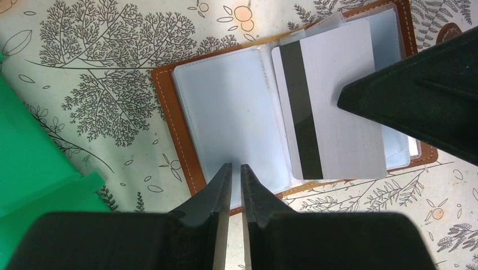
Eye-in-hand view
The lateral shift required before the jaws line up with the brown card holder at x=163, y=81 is 4 centimetres left.
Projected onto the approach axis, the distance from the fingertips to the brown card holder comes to 4 centimetres.
